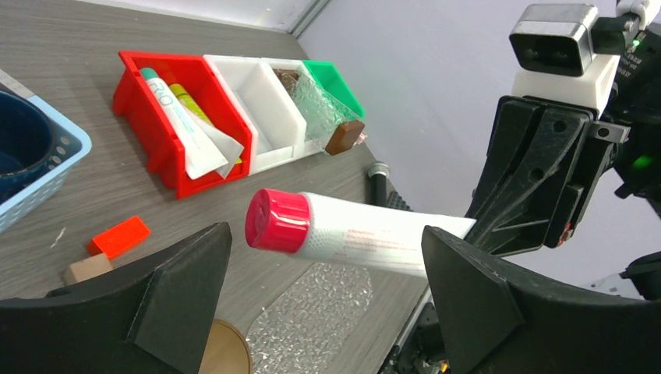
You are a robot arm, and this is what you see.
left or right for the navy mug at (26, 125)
Left, as far as I can tell.

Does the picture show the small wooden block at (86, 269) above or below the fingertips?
In the picture, the small wooden block at (86, 269) is below the fingertips.

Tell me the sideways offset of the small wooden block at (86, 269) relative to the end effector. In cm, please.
For the small wooden block at (86, 269): 22.1 cm left.

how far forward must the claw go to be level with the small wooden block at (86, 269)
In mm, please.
59 mm forward.

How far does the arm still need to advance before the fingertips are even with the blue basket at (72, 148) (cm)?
Approximately 14.6 cm.

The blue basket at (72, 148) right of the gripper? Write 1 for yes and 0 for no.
0

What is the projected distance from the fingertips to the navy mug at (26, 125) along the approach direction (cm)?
15.3 cm forward.

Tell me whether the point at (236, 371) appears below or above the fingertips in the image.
The point at (236, 371) appears below the fingertips in the image.

